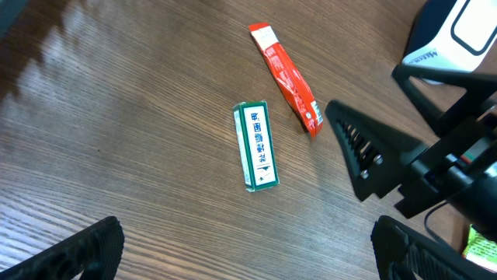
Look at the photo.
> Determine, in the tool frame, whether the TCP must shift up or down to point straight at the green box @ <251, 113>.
Down.
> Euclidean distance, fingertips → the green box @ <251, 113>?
186 millimetres.
